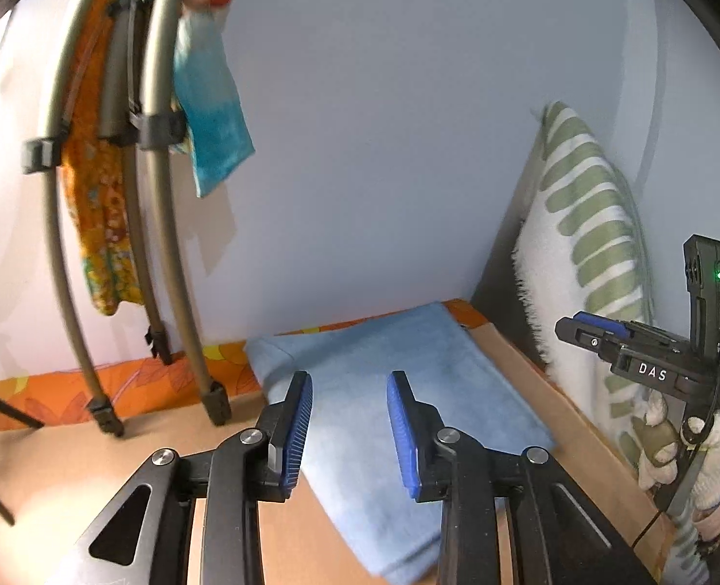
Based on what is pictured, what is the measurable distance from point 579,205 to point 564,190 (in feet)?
0.105

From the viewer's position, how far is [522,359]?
386 mm

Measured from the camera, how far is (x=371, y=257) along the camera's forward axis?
305 mm

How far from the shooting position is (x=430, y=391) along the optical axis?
25.5 centimetres

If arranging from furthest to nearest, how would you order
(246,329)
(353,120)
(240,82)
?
(246,329) → (353,120) → (240,82)

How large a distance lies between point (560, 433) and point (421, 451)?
0.353 m

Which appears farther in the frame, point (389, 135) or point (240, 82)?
point (389, 135)

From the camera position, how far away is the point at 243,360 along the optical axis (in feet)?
0.946

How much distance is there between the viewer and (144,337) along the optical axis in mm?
234

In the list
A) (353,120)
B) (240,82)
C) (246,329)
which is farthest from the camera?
(246,329)

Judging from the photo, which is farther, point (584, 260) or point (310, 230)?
point (584, 260)

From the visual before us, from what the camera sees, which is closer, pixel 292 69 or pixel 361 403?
pixel 292 69

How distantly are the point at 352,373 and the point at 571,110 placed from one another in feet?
1.619

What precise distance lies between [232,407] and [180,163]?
20.9 cm

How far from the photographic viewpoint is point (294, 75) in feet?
0.533

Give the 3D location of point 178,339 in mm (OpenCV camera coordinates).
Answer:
(-175, 44, 245)

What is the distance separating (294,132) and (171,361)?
0.245 metres

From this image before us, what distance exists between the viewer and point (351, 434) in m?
0.215

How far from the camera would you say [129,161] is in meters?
0.132

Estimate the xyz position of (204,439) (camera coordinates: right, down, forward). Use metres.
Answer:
(-0.131, 0.124, 0.204)

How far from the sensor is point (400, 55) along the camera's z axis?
18.2 cm

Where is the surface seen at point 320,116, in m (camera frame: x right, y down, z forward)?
(-0.028, -0.131, 0.190)

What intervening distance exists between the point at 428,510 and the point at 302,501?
96 mm
